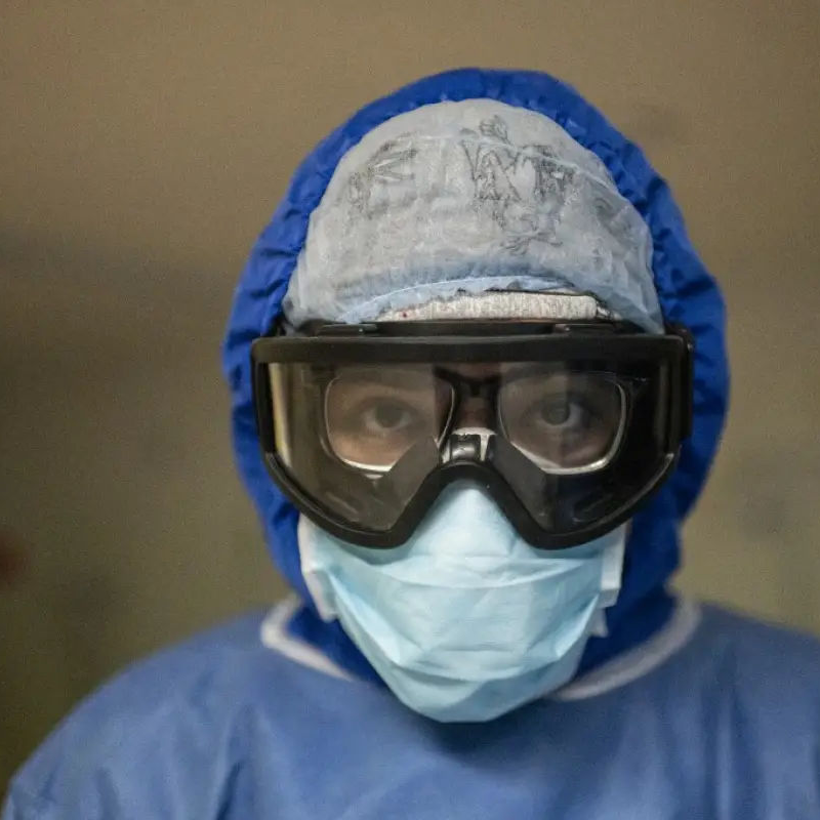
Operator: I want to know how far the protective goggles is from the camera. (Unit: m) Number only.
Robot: 0.429
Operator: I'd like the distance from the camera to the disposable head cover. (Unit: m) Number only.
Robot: 0.438
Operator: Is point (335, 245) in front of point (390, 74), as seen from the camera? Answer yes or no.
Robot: yes
